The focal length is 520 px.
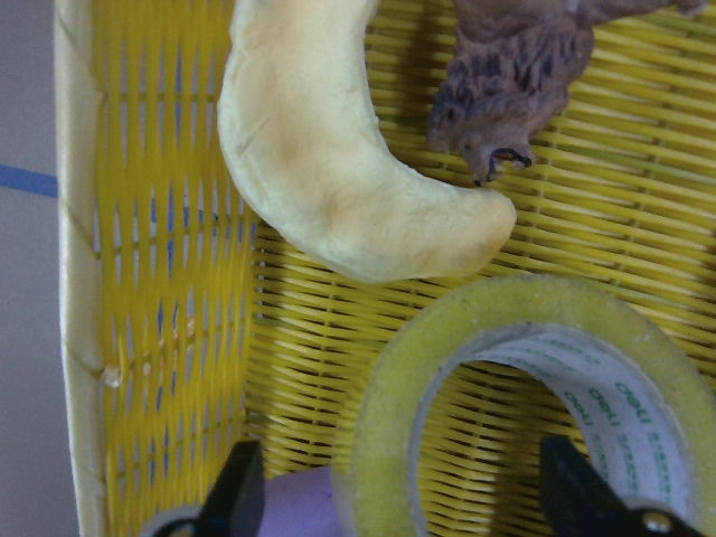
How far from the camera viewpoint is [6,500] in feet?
0.99

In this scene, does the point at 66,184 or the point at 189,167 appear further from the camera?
the point at 189,167

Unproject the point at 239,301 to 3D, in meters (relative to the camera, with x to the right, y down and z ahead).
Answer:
(-0.049, 0.013, 0.211)

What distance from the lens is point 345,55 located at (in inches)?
5.96

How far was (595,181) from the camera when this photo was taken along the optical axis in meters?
0.18

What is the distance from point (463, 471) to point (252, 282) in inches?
4.75

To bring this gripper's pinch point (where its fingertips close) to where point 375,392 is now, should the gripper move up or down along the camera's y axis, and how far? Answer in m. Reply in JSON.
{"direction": "up", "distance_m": 0.026}

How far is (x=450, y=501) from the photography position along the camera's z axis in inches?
9.00

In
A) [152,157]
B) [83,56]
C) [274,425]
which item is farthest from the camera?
[274,425]

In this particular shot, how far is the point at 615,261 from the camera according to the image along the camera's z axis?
188 mm

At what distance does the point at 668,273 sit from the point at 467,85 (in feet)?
0.34

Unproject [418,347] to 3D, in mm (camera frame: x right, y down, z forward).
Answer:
(16, 21, 141)

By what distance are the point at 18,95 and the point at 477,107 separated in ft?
0.64

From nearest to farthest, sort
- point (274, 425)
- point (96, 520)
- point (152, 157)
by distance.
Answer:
point (152, 157)
point (96, 520)
point (274, 425)

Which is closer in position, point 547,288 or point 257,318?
point 547,288

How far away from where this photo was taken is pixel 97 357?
16.8 cm

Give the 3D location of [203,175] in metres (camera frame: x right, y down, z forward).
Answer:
(-0.054, -0.033, 0.180)

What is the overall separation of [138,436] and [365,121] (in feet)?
0.45

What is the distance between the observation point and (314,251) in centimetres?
16.2

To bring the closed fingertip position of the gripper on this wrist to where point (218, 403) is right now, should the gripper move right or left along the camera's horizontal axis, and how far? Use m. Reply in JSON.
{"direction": "left", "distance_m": 0.071}

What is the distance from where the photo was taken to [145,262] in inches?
6.78

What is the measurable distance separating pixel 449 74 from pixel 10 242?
21.6cm

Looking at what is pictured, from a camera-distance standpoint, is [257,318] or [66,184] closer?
[66,184]

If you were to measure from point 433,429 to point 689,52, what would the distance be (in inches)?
6.51

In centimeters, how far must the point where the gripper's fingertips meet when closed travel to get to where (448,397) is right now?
6.2

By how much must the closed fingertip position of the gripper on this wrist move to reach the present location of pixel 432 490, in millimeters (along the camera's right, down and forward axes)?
(20, 39, 69)

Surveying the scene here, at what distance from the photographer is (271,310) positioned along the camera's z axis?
0.713 ft
